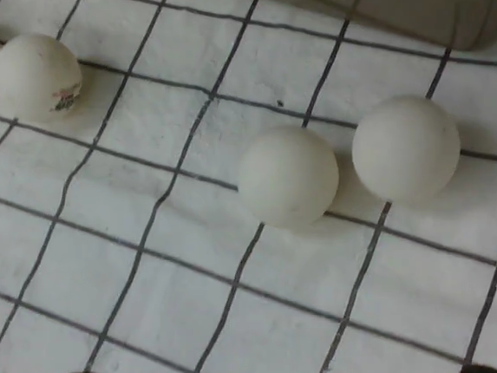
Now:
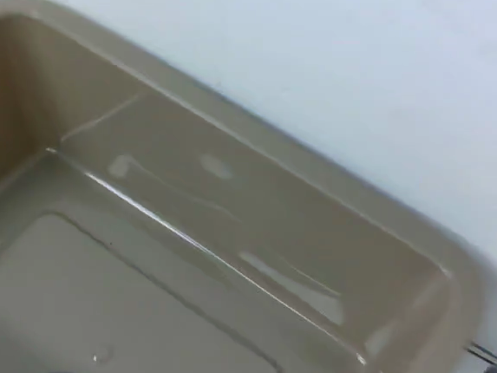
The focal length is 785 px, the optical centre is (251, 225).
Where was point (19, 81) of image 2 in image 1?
out of view
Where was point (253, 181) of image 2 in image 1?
out of view
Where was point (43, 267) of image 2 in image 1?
out of view
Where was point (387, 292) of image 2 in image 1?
out of view
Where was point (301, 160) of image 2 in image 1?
out of view
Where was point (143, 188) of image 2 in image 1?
out of view
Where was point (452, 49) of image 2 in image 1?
out of view
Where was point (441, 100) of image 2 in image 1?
out of view
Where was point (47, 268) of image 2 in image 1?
out of view
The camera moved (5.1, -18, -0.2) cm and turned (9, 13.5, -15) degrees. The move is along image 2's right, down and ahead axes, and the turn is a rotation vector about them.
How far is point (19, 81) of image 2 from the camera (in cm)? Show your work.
Match in image 1: out of view, so can't triangulate
Estimated depth ≈ 44.4 cm
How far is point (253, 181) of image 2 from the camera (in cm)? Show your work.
Match in image 1: out of view, so can't triangulate
Estimated depth ≈ 39.5 cm
